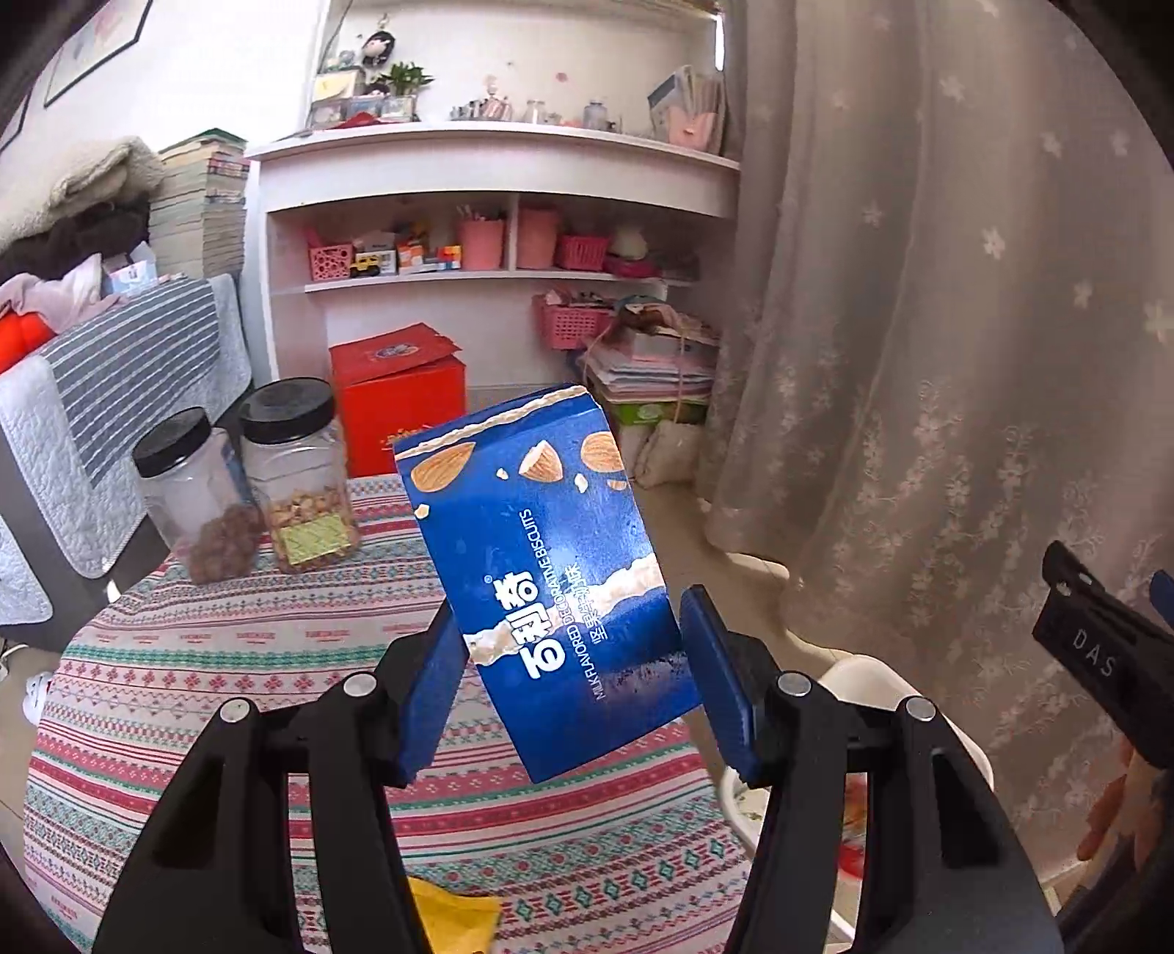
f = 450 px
In the comparison between the striped tablecloth at <221, 661> and the blue biscuit box at <544, 573>, the closer to the camera is the blue biscuit box.
The width across the blue biscuit box at <544, 573> works out to 2.1 inches.
The distance separating the blue biscuit box at <544, 573> and the striped tablecloth at <221, 661> is roughly 14.2 inches.
